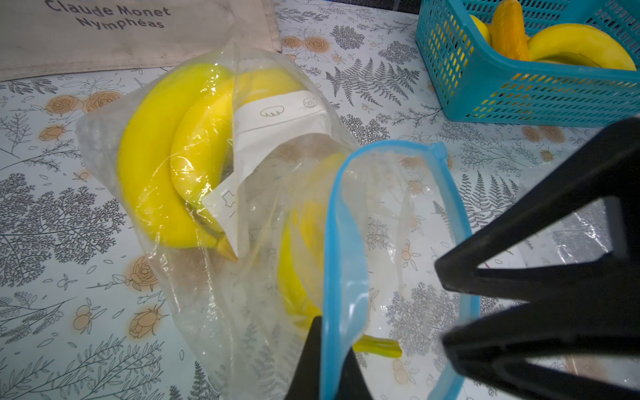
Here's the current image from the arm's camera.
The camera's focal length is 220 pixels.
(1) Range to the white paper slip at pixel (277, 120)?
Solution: About 168 millimetres.
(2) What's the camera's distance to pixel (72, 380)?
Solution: About 159 millimetres.
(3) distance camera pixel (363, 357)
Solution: About 188 millimetres.
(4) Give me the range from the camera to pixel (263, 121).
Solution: About 166 millimetres.
